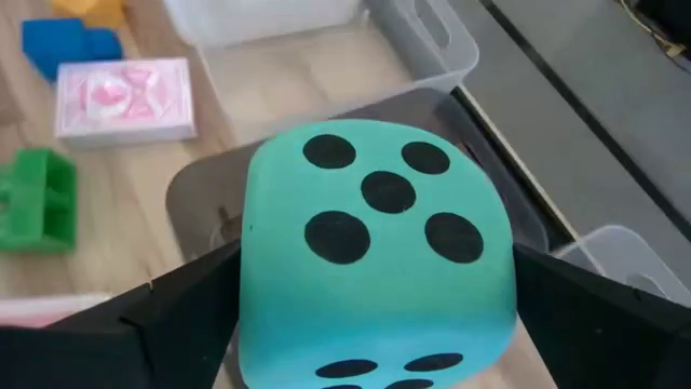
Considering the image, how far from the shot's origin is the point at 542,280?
3.49 inches

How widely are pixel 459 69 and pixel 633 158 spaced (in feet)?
5.919

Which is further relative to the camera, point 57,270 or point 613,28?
point 613,28

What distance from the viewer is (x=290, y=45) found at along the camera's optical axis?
340mm

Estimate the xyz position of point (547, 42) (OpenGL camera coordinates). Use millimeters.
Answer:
(1039, 788, -1800)

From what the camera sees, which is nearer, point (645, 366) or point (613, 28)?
point (645, 366)

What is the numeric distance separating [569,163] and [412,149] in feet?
5.584

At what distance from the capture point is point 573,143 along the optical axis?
1.570 metres

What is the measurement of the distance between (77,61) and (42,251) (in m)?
0.147

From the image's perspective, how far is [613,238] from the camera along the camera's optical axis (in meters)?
0.230

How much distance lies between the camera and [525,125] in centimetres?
155.9

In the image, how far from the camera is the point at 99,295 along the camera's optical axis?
0.708 feet

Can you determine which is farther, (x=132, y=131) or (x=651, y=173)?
(x=651, y=173)

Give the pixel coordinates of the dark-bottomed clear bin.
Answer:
(475, 49)

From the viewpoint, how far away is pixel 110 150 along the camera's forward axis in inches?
10.49

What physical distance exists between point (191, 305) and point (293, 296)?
2.1cm

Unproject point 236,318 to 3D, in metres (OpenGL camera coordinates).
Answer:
(-0.030, -0.033, -0.096)

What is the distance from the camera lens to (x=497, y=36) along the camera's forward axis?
176.2cm
